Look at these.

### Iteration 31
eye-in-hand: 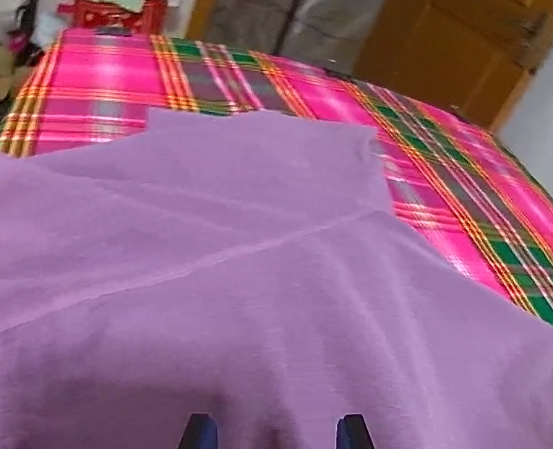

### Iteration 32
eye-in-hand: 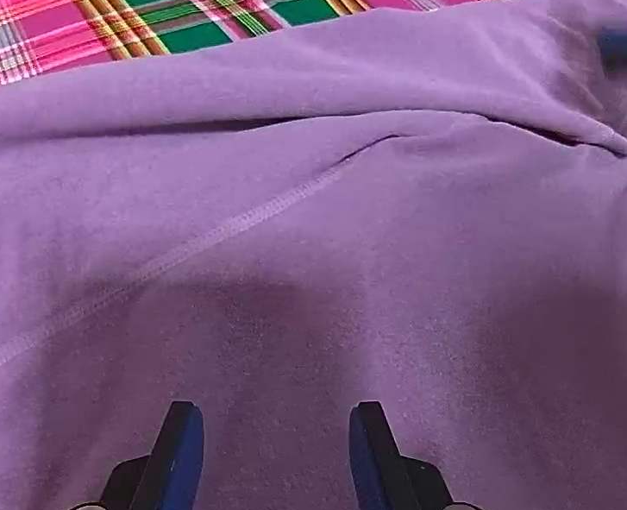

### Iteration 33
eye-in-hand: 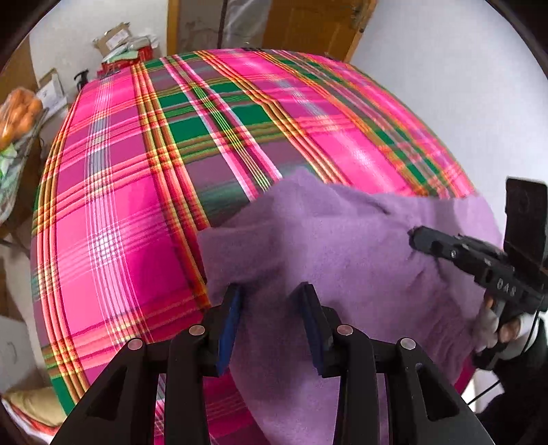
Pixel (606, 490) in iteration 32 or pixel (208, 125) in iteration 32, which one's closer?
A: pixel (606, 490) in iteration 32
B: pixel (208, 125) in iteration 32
A: pixel (606, 490) in iteration 32

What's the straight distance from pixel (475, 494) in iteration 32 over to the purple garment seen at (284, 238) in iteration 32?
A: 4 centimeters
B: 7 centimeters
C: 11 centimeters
C: 11 centimeters

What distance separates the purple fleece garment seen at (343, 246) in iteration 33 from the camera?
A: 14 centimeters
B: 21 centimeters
A: 14 centimeters

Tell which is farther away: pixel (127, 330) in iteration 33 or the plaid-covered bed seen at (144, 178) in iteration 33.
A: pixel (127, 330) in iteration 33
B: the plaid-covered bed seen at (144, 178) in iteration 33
B: the plaid-covered bed seen at (144, 178) in iteration 33

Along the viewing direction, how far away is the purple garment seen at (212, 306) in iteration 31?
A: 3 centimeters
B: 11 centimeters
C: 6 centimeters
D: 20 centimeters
D: 20 centimeters

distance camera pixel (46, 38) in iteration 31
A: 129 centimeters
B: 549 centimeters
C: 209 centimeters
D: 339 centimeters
A: 129 centimeters

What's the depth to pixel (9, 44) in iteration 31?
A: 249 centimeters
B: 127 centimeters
B: 127 centimeters

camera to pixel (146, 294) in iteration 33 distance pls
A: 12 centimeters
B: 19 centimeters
A: 12 centimeters

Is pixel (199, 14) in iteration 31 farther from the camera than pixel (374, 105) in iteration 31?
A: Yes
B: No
A: Yes

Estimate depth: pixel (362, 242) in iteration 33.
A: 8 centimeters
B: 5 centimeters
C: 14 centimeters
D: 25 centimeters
C: 14 centimeters

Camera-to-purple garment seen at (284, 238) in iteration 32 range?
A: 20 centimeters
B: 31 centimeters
A: 20 centimeters

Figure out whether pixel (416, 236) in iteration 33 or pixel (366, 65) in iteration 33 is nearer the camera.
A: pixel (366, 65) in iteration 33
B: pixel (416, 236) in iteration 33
B: pixel (416, 236) in iteration 33

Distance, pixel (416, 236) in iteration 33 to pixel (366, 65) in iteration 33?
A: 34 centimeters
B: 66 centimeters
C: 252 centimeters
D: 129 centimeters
D: 129 centimeters

